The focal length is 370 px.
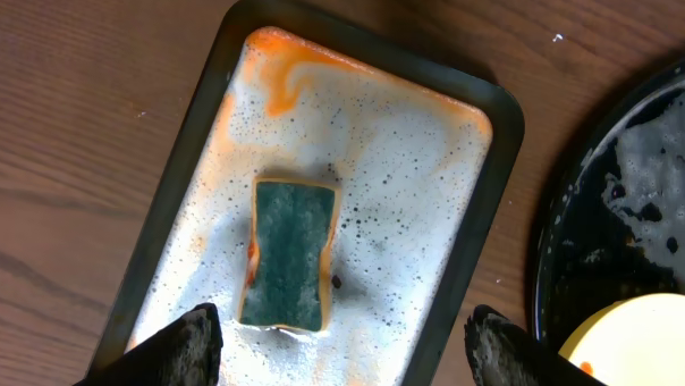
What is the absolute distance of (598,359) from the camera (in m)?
0.24

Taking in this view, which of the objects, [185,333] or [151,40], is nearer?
[185,333]

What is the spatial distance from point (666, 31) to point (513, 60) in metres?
0.12

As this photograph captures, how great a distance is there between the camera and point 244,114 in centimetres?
24.1

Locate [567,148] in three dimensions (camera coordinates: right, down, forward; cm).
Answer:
(16.1, -3.2, 26.0)

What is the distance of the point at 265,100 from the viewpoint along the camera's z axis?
0.793ft

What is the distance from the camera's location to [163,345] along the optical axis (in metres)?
0.07

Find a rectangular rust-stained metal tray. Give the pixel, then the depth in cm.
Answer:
[484,216], 25.3 cm

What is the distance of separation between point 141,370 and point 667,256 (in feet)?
1.07

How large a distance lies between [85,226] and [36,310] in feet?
0.21

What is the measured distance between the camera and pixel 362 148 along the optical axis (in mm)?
247

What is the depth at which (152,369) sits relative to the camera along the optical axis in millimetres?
66

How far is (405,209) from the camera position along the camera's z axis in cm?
24.8

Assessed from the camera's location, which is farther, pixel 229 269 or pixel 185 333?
pixel 229 269

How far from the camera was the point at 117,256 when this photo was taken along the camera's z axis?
0.807 feet

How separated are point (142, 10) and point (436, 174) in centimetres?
22.8

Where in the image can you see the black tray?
(659, 183)

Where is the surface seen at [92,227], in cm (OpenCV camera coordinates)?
(-16.7, 2.3, 24.5)
